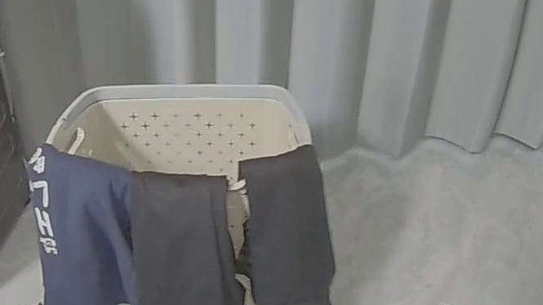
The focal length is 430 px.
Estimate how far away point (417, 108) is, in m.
1.138
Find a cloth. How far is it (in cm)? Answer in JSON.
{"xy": [187, 288], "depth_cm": 55.4}
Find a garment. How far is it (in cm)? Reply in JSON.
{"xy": [286, 253], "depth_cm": 56.9}
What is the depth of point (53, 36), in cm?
107.7
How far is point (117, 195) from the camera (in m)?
0.537
